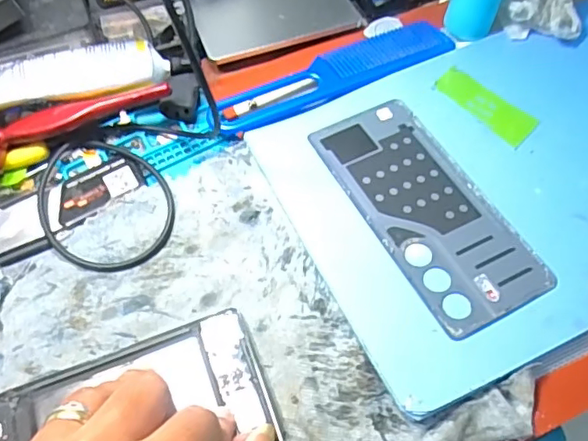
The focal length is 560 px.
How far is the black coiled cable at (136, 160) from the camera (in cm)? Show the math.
Edges: (37, 206), (175, 206)
Real span ~ 8.5 cm
Apparent span = 175 - 37 = 138 px
Distance = focal length * real span / apparent span = 560 * 8.5 / 138 = 34.5 cm
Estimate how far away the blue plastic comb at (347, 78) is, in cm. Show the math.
Edges: (221, 121), (440, 31)
Real span ~ 16.6 cm
Apparent span = sqrt((440 - 221)**2 + (121 - 31)**2) = 237 px
Distance = focal length * real span / apparent span = 560 * 16.6 / 237 = 39.2 cm
